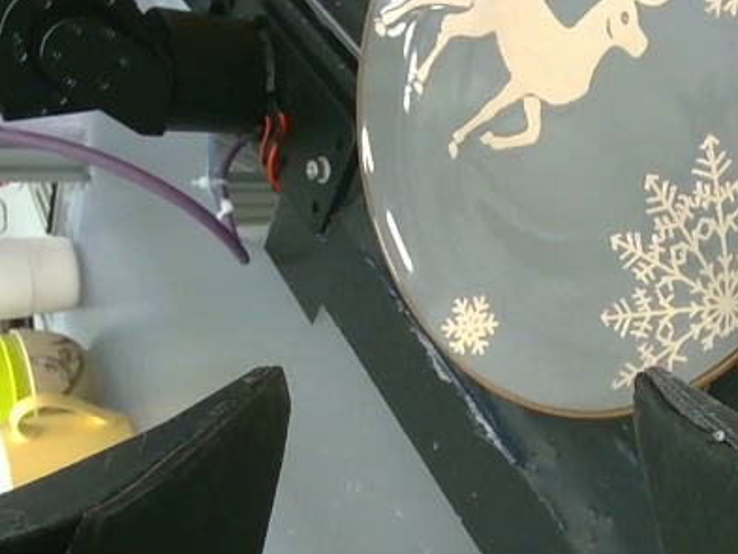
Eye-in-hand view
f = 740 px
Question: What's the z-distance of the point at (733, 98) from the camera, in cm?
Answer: 20.0 centimeters

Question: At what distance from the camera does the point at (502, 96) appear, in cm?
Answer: 27.8 centimeters

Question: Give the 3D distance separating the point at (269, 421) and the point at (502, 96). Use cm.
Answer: 18.2 centimeters

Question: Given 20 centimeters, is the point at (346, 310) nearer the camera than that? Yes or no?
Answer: no

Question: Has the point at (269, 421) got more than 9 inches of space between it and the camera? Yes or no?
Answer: no

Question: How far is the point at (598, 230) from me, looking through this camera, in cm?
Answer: 24.5 centimeters

